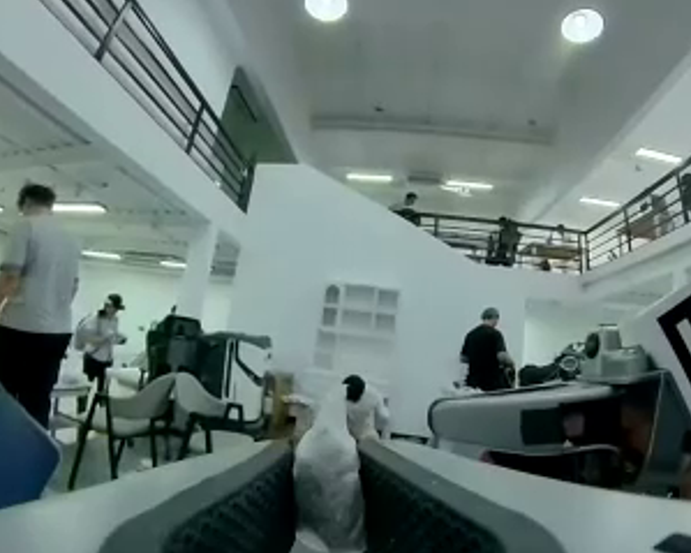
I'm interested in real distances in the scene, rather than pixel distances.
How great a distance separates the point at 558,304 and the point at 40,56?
793.2 cm

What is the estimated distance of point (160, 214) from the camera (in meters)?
4.767

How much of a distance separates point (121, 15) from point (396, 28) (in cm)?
421.4

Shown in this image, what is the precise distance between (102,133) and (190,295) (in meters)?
2.172

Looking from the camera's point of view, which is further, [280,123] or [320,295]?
[280,123]

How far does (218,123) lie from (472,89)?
4725mm

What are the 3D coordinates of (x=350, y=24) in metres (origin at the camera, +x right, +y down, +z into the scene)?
(0.118, -4.062, 4.906)

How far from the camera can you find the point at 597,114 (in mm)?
5435

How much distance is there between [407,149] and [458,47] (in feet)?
10.422

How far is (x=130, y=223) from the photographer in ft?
15.815

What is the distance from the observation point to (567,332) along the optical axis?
6209 millimetres

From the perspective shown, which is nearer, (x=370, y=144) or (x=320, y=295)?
(x=320, y=295)

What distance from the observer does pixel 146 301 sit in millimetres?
6613

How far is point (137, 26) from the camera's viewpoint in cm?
255.2

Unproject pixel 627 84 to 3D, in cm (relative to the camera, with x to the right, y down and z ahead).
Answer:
(463.3, -308.6, 443.0)

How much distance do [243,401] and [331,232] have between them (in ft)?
8.496

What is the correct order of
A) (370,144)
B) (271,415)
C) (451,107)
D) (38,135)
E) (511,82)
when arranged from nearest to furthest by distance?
(38,135), (271,415), (511,82), (451,107), (370,144)

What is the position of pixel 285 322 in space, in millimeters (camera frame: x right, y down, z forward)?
(-809, 629, 4646)

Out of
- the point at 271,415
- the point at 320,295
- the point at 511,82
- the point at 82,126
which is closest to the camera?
the point at 82,126

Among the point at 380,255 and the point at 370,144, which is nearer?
the point at 380,255

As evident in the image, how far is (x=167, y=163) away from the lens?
3140 millimetres

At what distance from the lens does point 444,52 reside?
17.252 ft

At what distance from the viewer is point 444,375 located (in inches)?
174.29
